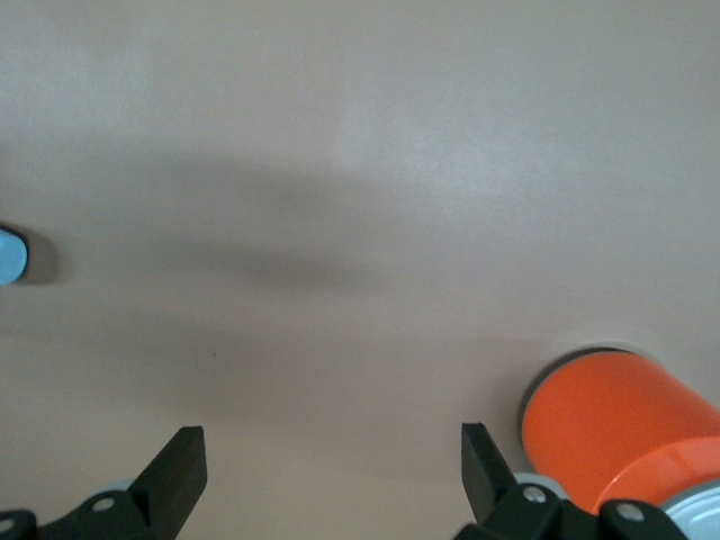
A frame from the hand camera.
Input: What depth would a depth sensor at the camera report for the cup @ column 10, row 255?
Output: 452mm
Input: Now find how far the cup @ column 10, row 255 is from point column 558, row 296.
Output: 583mm
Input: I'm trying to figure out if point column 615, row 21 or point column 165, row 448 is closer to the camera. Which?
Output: point column 165, row 448
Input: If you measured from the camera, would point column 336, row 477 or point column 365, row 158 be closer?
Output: point column 365, row 158
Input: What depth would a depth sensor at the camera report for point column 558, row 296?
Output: 470mm
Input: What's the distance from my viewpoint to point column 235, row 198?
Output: 459mm
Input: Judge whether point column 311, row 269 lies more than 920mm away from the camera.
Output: no
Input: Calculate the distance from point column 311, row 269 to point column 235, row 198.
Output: 109mm
